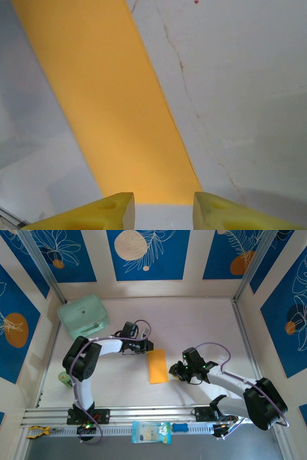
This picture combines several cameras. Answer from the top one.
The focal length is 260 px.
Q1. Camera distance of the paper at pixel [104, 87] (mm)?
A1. 151 mm

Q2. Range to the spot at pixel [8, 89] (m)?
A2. 0.263 m

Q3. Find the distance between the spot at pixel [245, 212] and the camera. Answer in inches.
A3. 2.9 in

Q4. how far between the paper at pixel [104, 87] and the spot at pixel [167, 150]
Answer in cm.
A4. 5.3 cm

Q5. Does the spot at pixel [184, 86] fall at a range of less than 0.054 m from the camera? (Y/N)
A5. N

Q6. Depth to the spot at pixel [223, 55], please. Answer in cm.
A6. 9.4 cm

